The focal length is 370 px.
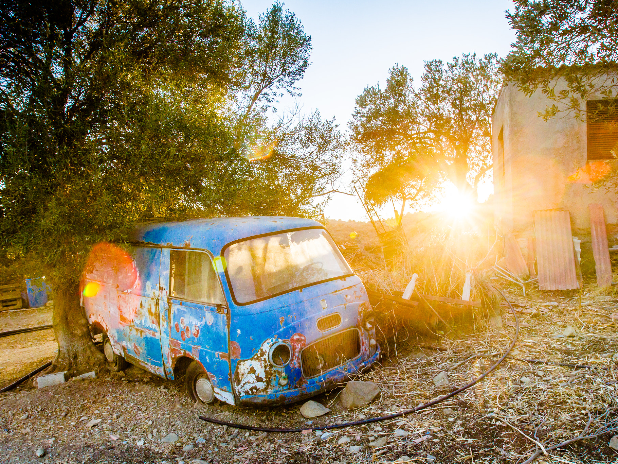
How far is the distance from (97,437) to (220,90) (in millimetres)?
6556

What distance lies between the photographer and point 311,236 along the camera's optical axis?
4.79 m

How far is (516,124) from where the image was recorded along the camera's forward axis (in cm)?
840

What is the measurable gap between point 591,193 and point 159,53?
29.4 feet

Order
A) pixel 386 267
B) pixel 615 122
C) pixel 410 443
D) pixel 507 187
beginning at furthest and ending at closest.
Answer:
pixel 507 187, pixel 615 122, pixel 386 267, pixel 410 443

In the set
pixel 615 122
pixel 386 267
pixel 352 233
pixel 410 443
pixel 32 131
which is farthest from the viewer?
pixel 352 233

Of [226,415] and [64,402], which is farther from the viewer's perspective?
[64,402]

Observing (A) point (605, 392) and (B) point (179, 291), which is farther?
(B) point (179, 291)

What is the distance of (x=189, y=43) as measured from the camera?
701 centimetres

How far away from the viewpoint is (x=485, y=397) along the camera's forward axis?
359 cm

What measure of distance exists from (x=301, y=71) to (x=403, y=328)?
27.1ft

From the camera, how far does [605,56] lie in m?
5.14

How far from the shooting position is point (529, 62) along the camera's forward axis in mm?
5539

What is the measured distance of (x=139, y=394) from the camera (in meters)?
4.89

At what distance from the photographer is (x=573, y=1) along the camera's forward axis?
5112 millimetres

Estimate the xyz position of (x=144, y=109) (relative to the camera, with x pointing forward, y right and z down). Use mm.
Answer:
(5651, -2480, -1850)

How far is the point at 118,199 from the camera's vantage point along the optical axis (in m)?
5.26

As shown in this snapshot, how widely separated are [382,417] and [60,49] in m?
6.25

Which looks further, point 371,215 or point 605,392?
point 371,215

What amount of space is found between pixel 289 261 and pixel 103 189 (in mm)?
2823

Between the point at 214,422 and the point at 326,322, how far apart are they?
1.54 metres

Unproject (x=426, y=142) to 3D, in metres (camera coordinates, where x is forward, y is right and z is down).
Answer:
(14.61, 4.63, -3.52)

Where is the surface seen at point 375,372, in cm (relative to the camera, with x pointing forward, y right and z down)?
(445, 79, 168)
